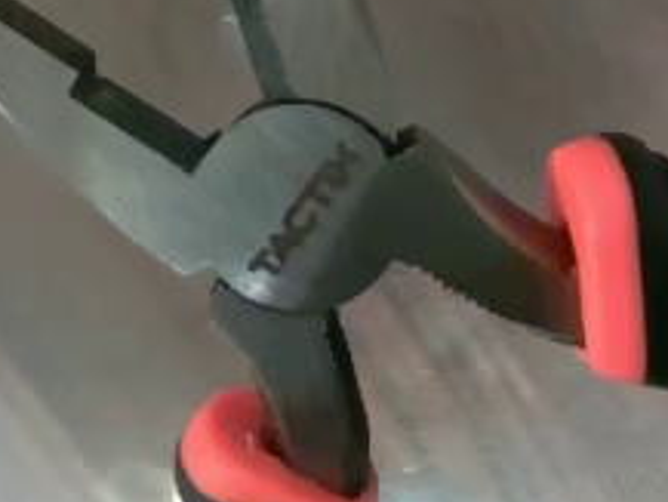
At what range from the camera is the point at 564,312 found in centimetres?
7.3

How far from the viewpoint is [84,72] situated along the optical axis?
0.074 metres

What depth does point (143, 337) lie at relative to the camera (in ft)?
0.613

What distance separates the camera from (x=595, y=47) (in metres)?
0.160

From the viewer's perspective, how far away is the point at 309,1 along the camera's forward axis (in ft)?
0.237

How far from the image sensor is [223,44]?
167 millimetres

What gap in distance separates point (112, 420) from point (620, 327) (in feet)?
0.465

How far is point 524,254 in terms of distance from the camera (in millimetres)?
72

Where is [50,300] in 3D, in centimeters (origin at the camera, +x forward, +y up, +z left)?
(18.7, -0.9, 5.4)

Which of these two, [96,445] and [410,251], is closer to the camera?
[410,251]

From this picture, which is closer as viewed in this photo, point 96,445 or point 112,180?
point 112,180

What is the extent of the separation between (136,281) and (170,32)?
4.6cm

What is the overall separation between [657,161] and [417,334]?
0.356ft

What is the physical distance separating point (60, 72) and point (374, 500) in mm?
43

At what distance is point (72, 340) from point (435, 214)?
0.132 metres

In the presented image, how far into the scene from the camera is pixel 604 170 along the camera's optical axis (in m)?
0.071

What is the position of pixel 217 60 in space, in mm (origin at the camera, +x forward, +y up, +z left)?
(168, 32, 20)

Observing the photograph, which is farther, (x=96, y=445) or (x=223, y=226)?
(x=96, y=445)

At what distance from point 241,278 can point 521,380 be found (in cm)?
11.3

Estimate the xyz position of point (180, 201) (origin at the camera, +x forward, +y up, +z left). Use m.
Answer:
(0.075, 0.004, 0.012)

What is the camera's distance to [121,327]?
0.187 meters
